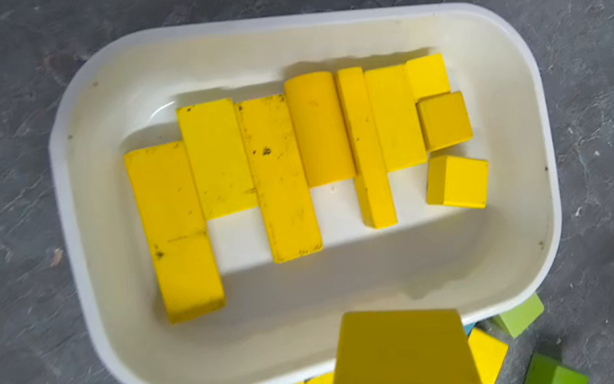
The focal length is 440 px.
- How far back from the lens is the spot at pixel <345, 304>, in inches?
- about 11.0 inches
- Along the viewing direction, how far away is the spot at pixel <202, 99>, in inches?
- about 10.8 inches
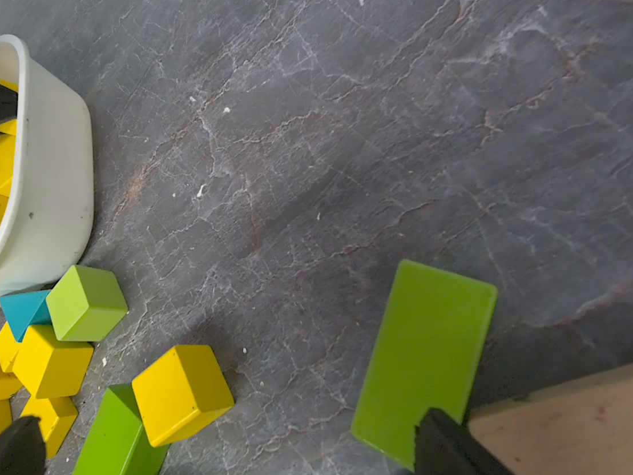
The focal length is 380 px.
- How far back from the lens is the spot at pixel <158, 36>, in inches?
- about 10.0 inches
- Along the viewing direction, how far away is the spot at pixel <294, 473>, in inches?
- about 6.6 inches
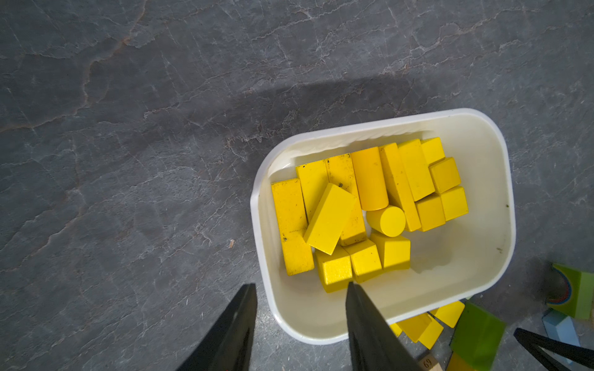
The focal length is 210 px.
- How far back from the lens is the spot at pixel <291, 125>, in inches?
- about 8.9 inches
- Along the viewing direction, how far away is the spot at pixel <287, 100>, in inches?
- about 8.8 inches
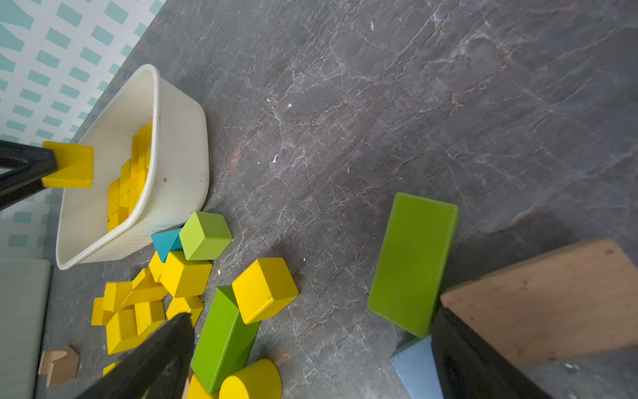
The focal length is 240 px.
- How far back from the lens is the spot at pixel <425, 131>, in inches?
- about 6.0 inches
- Along the viewing direction, how far away is the spot at pixel <577, 341>, in inches?
- about 3.5 inches
